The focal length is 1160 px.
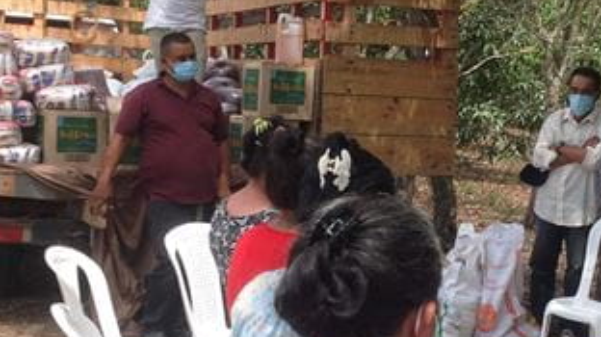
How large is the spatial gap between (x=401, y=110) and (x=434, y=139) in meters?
0.28

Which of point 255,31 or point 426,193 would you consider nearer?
point 255,31

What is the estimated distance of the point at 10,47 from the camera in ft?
22.7

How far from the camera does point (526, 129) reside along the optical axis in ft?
55.1

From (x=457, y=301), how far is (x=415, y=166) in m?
0.91

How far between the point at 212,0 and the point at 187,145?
9.43ft

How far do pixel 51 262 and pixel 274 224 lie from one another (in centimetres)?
117

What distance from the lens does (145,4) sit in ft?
37.2

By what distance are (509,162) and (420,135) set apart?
11952mm

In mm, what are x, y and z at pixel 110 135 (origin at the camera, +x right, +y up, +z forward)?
(-1090, 185, 6834)

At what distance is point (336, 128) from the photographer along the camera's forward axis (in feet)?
21.9

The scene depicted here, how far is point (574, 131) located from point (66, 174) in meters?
2.98

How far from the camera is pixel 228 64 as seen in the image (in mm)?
7863

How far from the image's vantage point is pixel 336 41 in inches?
262

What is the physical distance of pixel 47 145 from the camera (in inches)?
264

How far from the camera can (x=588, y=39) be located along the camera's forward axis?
573 inches

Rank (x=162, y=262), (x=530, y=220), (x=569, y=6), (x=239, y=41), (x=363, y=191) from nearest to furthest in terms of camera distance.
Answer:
(x=363, y=191) → (x=162, y=262) → (x=239, y=41) → (x=530, y=220) → (x=569, y=6)

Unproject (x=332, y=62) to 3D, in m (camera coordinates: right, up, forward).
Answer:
(0.18, 0.60, 6.60)

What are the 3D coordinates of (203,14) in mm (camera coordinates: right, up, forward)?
(-635, 1013, 7799)

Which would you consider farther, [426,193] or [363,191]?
[426,193]

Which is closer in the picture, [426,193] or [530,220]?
[530,220]

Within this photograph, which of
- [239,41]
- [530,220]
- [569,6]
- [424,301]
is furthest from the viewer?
[569,6]

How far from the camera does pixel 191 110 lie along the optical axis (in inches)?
255
